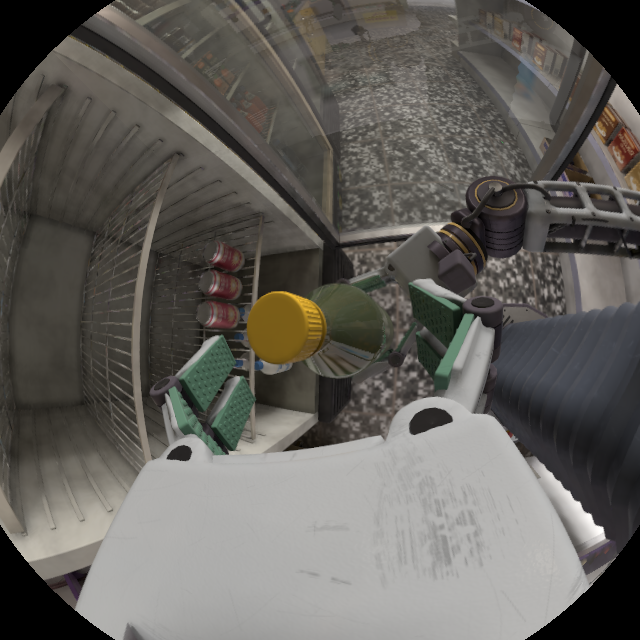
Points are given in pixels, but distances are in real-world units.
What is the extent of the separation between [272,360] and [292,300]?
1.03 inches

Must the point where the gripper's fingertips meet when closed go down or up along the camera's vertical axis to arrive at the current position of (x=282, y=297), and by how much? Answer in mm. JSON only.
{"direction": "up", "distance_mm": 27}

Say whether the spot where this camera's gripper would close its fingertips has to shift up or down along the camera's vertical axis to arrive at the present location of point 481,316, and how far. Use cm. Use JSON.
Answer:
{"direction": "up", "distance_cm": 1.9}

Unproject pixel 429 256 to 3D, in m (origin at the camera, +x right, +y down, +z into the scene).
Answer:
(0.106, -0.062, 0.199)

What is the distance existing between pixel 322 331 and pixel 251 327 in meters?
0.032

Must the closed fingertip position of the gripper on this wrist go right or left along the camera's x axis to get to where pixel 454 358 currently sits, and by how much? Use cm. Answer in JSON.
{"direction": "right", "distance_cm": 3.2}

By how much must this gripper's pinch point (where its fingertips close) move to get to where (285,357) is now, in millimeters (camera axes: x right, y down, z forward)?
(-16, -3, -37)

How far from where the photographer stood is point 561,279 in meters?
0.743

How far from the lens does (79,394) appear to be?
1.519 ft

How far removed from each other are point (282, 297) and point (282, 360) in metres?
0.026

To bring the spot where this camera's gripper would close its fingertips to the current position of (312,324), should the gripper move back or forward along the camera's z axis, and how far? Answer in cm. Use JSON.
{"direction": "back", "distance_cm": 3.5}

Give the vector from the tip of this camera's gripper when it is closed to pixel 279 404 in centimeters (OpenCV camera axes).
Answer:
(-16.6, 32.6, 75.1)

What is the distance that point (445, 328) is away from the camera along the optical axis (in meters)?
0.081

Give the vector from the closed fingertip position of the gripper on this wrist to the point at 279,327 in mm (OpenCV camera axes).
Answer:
(-18, -15, -36)

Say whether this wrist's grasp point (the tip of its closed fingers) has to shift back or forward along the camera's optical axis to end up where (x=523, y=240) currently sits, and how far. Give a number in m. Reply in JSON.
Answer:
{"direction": "forward", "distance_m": 0.043}

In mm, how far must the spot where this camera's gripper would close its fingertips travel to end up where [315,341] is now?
31

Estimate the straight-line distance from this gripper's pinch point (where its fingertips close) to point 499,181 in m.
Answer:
0.251

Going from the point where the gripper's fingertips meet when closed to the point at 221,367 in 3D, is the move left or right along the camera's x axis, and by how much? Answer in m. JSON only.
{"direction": "left", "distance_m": 0.056}

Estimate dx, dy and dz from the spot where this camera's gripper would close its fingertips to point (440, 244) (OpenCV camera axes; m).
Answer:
(0.113, -0.090, 0.062)

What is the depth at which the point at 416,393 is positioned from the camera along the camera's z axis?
3.369 ft
